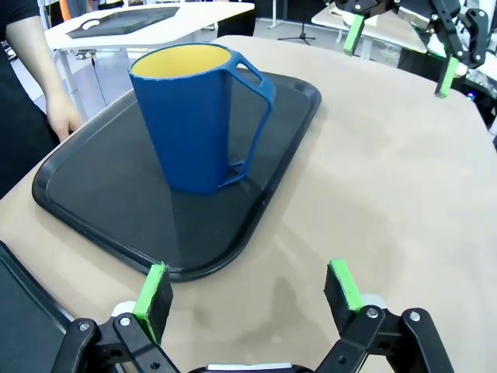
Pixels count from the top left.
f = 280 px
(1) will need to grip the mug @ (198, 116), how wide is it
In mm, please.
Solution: About 102 millimetres.
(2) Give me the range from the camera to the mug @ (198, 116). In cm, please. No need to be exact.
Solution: Somewhere near 19 centimetres.
